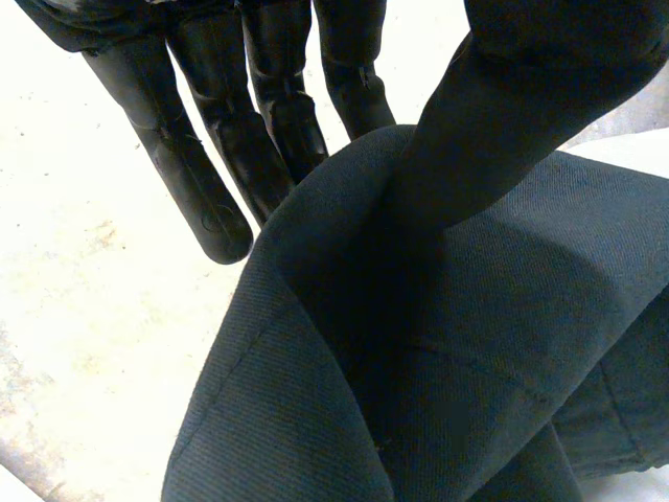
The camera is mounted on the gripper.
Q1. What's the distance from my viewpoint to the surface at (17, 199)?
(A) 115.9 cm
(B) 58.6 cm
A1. B

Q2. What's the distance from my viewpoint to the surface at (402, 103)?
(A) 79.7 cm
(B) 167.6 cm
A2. A

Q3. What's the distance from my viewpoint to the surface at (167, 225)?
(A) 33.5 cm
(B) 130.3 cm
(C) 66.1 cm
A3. C

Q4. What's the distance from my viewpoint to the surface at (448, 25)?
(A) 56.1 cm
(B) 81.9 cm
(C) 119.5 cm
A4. B

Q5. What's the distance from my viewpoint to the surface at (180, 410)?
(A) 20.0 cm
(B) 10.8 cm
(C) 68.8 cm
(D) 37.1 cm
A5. C

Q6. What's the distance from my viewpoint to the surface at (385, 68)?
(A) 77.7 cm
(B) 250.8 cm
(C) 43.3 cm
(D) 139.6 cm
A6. A

